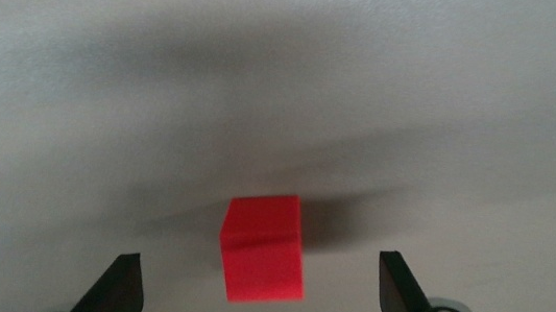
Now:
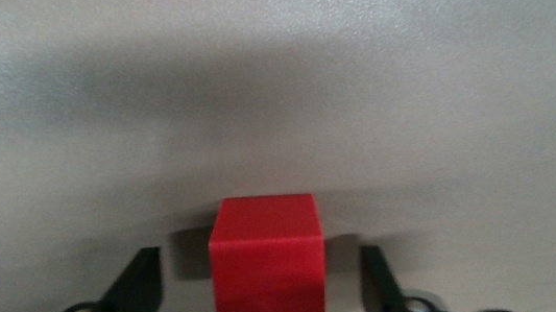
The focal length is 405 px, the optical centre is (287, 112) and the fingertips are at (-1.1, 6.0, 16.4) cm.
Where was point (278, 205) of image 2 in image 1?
[272, 202]
